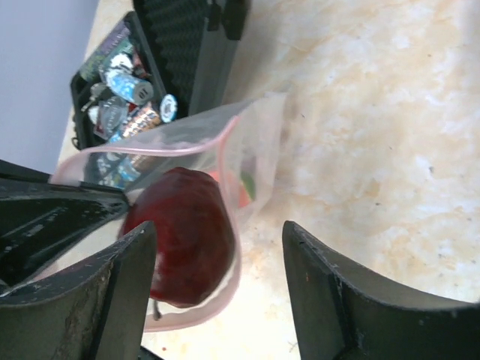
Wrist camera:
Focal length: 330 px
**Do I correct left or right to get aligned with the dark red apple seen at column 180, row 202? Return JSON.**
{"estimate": "left"}

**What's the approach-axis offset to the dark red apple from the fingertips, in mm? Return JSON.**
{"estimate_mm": 27}

